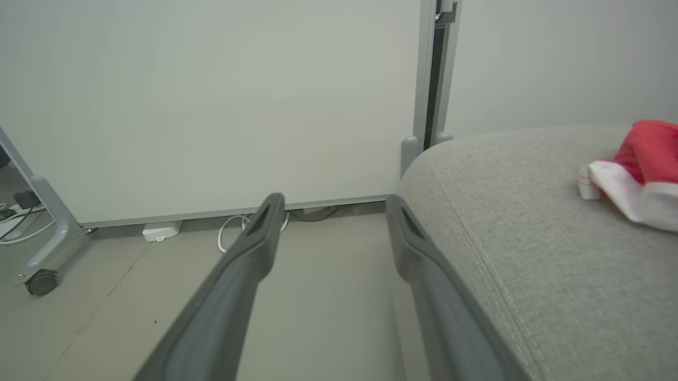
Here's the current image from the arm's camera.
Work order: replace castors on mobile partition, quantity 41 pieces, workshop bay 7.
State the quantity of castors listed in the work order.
The work order lists 41 pieces.
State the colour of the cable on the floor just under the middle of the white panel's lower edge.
Mostly white
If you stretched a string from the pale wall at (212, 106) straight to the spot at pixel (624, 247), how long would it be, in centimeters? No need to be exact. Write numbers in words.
Sixty-five centimetres.
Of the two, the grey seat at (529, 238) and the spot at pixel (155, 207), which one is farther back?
The spot at pixel (155, 207).
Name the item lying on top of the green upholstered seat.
The seat is grey, with a cloth on it.
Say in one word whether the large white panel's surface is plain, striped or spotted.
Plain
